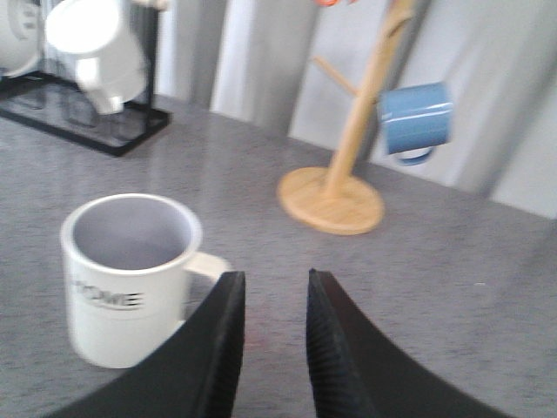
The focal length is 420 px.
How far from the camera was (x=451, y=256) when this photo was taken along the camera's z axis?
1.606 feet

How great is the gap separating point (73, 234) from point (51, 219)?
155mm

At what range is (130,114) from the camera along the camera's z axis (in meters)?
0.61

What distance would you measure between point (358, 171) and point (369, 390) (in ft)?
1.86

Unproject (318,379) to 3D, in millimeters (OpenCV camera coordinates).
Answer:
(8, 37, 88)

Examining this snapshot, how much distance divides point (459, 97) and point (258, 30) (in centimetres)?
29.4

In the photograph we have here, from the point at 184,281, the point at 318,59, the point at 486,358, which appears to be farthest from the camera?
the point at 318,59

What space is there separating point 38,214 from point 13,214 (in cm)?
2.0

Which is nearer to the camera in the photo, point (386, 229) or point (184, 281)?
point (184, 281)

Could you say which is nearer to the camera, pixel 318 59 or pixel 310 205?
pixel 318 59

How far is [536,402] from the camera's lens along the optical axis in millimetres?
347

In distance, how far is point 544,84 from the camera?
54.9 cm

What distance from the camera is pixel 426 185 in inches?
24.49

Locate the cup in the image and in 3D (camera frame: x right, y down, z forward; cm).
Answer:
(131, 274), at (-8.7, 4.3, 25.0)

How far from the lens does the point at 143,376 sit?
0.07 m

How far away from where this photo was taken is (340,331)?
8.3 centimetres

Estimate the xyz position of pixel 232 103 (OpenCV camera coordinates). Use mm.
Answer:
(-78, -154, 677)

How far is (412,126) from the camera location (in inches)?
17.45
